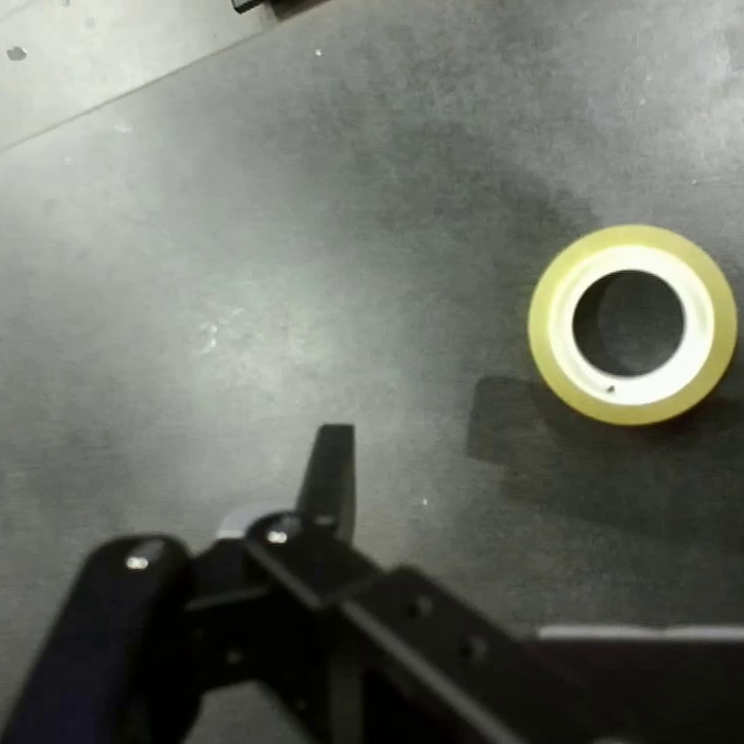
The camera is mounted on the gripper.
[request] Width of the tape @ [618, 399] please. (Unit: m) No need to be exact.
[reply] Approximately 0.05 metres.
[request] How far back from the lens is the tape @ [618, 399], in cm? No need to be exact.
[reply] Approximately 18 centimetres.
